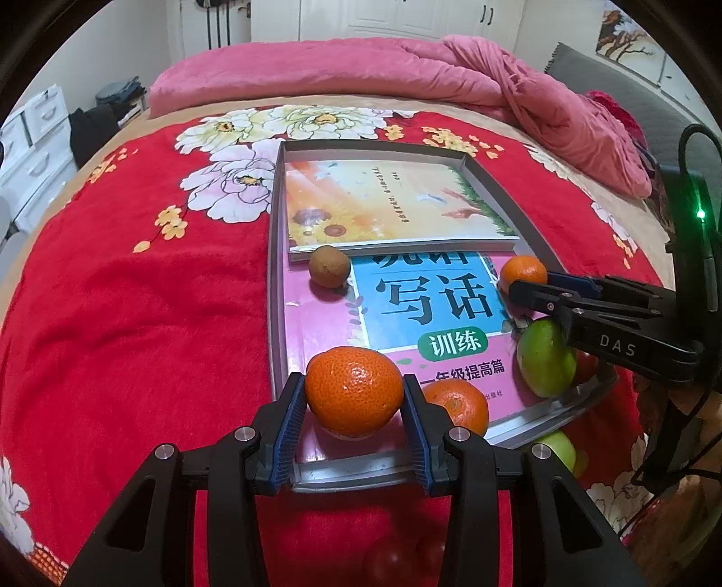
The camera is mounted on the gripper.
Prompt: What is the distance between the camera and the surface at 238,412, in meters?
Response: 0.13m

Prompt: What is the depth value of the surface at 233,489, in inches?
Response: 2in

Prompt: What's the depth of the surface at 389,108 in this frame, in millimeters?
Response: 439mm

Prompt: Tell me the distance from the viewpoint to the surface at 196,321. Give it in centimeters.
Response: 16cm

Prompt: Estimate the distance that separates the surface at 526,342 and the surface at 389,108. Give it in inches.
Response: 20in

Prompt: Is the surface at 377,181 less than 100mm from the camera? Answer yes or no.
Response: No

